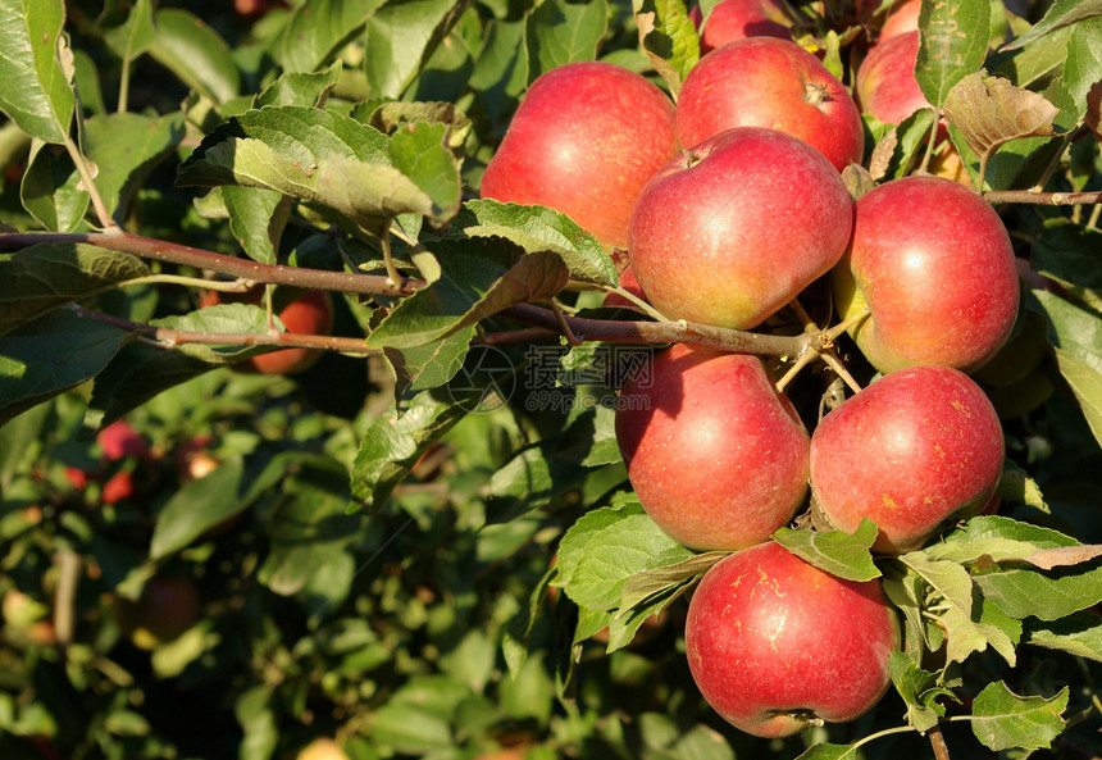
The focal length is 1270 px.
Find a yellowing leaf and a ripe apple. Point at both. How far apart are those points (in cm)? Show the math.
Yellowing leaf: at (997, 113), depth ~ 45.5 cm
Ripe apple: at (738, 228), depth ~ 44.3 cm
Difference in the image plane ~ 10.4 cm
Depth difference = 45.5 - 44.3 = 1.2 cm
Total distance = sqrt(difference in the image plane**2 + depth difference**2) = sqrt(10.4**2 + 1.2**2) = 10.5 cm
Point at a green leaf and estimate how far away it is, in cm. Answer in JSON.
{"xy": [318, 164], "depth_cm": 44.6}
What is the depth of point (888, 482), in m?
0.441
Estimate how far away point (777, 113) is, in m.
0.485
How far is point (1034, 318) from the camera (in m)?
0.530
